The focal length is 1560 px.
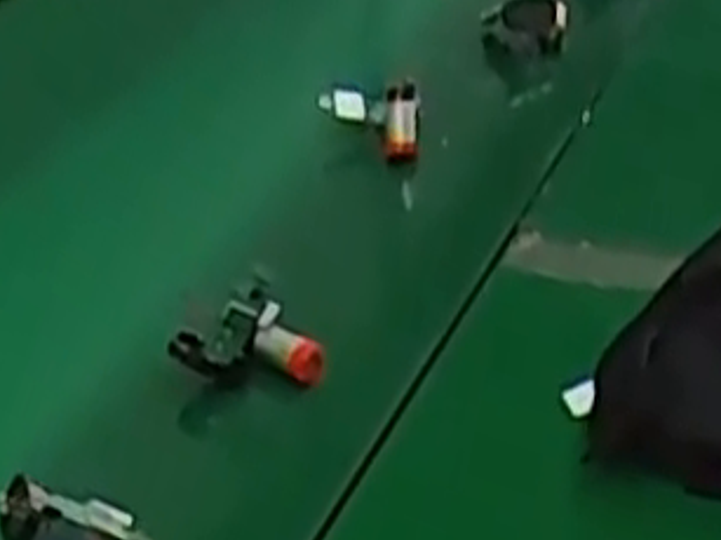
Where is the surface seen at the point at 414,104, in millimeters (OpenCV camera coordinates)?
(27, -83, 780)

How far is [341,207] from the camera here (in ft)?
2.716

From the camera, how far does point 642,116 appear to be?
0.826 meters

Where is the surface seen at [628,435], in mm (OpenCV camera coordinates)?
(94, 58, 544)

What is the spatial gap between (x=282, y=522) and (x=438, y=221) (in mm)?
207

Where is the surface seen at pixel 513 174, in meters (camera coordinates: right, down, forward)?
(0.079, -0.050, 0.810)

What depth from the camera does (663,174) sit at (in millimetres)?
845

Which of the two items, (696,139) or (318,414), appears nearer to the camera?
(318,414)

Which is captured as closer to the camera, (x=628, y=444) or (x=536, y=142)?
(x=628, y=444)

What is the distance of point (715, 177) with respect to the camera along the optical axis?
33.07 inches

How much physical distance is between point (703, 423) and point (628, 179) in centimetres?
34.4

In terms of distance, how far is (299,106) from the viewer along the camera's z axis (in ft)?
2.749

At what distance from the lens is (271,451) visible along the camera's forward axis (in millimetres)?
657

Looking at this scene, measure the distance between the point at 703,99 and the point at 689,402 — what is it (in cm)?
30.4

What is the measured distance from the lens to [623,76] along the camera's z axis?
81.1 cm

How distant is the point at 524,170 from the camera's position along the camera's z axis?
2.654 feet

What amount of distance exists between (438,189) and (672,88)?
5.28 inches

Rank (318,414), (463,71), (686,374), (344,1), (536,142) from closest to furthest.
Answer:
(686,374), (318,414), (536,142), (463,71), (344,1)

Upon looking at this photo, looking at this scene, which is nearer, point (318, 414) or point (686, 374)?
point (686, 374)

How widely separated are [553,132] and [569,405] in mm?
239

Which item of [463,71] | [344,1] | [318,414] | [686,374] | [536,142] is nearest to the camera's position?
[686,374]

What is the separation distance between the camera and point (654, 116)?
820mm

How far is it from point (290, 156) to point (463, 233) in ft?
0.344
